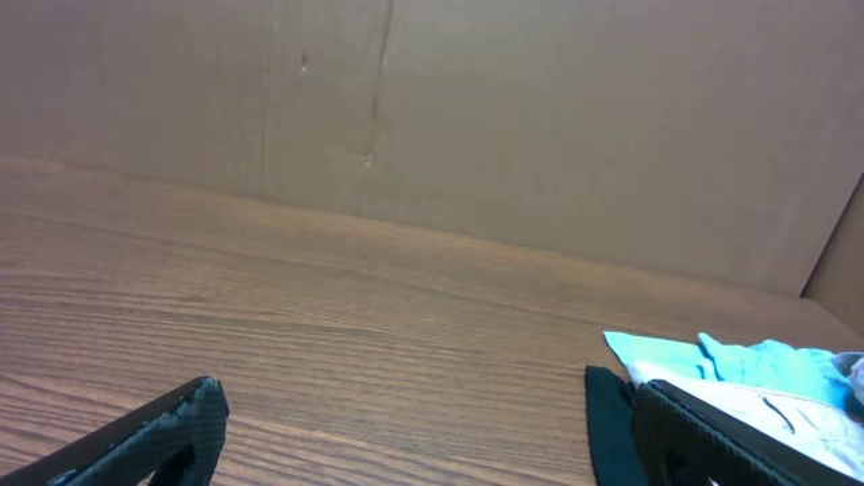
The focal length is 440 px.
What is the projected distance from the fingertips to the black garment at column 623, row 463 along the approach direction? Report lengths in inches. Looks like 5.8 in.
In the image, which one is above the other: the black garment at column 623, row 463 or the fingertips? In the image, the fingertips are above the black garment at column 623, row 463.
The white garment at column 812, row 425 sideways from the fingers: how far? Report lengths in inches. 12.5 in to the right.
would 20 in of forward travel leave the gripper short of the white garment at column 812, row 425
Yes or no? no
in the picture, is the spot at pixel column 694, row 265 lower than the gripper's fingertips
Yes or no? No.
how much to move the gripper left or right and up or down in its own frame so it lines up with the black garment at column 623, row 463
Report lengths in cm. The gripper should go 14.0 cm to the right and 20.6 cm down.
